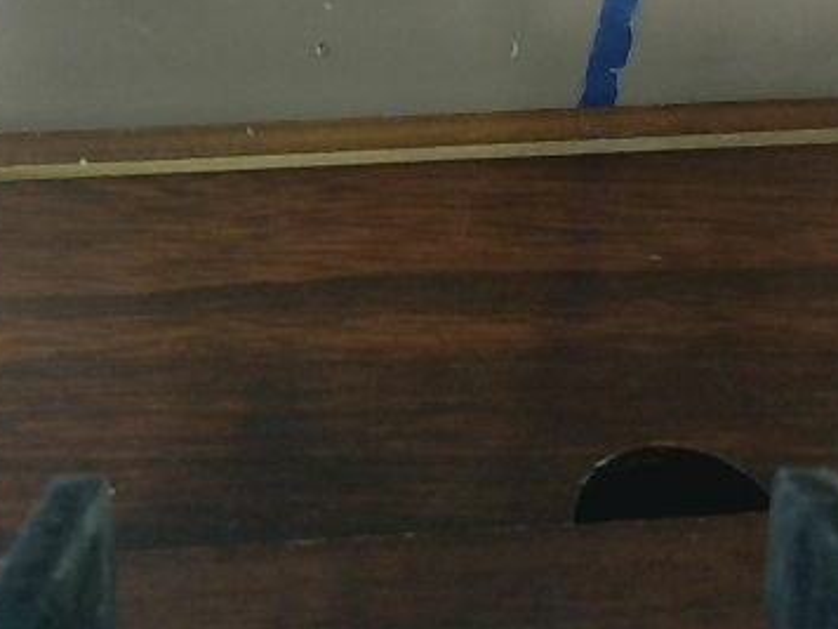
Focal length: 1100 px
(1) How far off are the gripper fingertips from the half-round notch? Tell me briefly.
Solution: About 0.068 metres.
